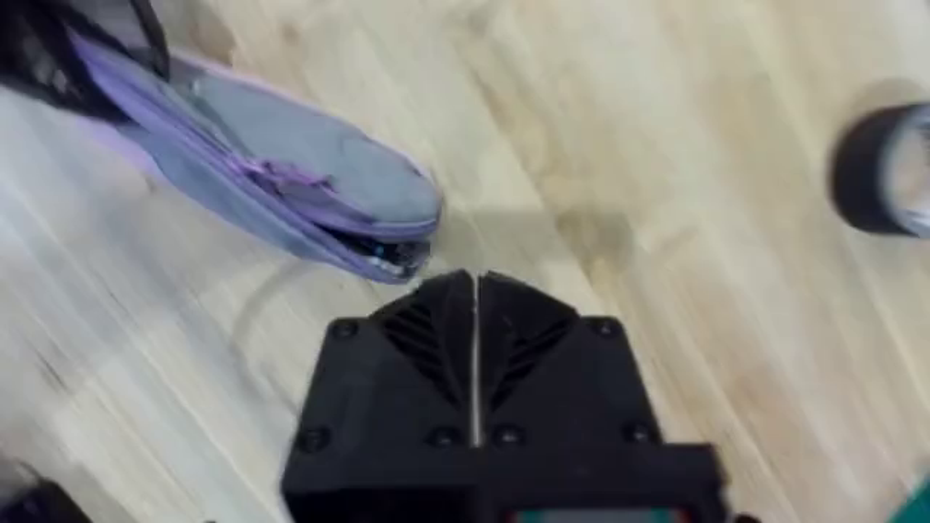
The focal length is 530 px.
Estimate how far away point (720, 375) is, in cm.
40.5
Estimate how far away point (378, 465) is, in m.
0.115
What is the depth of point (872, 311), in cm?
41.3
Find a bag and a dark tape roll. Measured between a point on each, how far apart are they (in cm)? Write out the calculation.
Bag: pixel (282, 167), depth ≈ 26.3 cm
Dark tape roll: pixel (863, 201), depth ≈ 37.0 cm
Offset in the image plane ≈ 36.7 cm
Depth offset = 37.0 − 26.3 = 10.7 cm
Total distance = √(offset in the image plane² + depth offset²) = √(36.7² + 10.7²) = 38.2 cm
